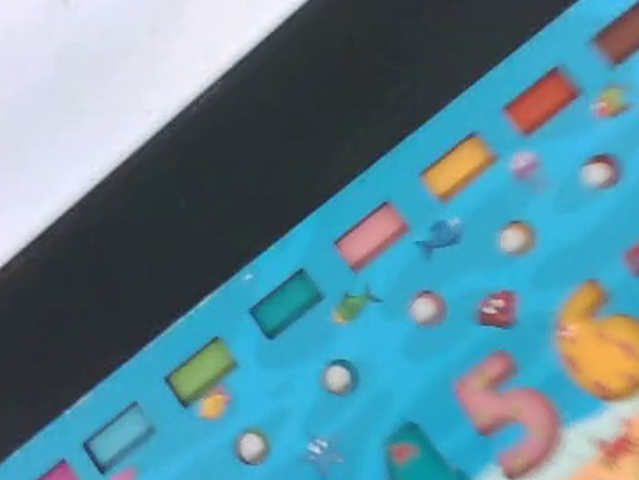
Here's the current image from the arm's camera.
<question>Estimate the distance from the camera to point (445, 18). Report lengths in millimetres.</question>
<answer>About 418 mm.</answer>
<question>I want to know how far point (98, 323) is from the camera. Report lengths in millimetres.</question>
<answer>About 423 mm.</answer>
<question>Find the depth of point (609, 365). Report lengths in millimetres.</question>
<answer>About 376 mm.</answer>
